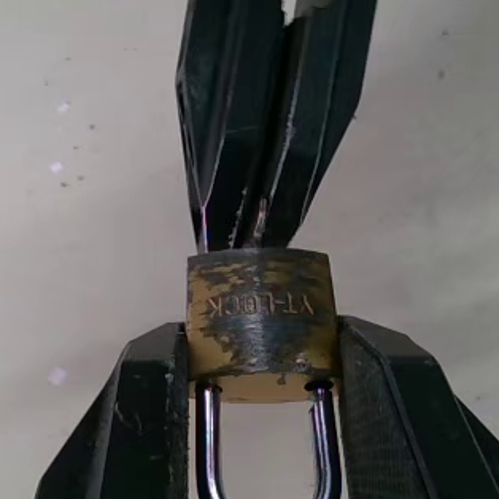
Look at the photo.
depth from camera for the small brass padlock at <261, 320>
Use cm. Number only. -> 9
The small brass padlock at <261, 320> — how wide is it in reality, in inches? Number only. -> 1
